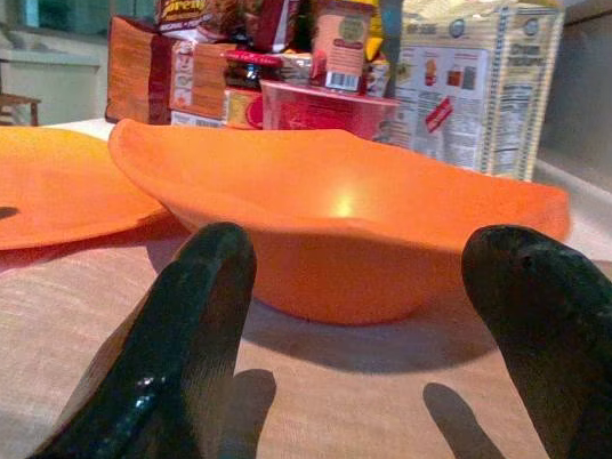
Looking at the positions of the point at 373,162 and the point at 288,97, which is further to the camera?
the point at 288,97

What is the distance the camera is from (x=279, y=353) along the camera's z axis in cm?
16.0

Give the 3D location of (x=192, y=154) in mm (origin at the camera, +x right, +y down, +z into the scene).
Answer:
(-57, -38, 233)

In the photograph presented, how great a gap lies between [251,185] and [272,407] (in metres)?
0.14

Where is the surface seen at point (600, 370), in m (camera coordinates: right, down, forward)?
(0.039, 0.019, 0.061)

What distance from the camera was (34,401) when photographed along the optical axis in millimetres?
127

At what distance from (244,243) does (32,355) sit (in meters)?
0.09

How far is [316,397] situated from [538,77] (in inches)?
14.86

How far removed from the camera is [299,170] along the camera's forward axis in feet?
0.90

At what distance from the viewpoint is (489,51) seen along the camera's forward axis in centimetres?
37.4

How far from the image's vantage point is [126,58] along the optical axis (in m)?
0.54

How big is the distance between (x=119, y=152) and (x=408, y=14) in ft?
1.28

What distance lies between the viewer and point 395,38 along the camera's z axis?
519mm

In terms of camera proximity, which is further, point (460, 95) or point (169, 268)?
point (460, 95)

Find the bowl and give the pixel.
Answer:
(338, 214)

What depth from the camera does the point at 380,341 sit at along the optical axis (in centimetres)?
17.4

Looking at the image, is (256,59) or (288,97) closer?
(288,97)

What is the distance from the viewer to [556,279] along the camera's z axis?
0.236ft
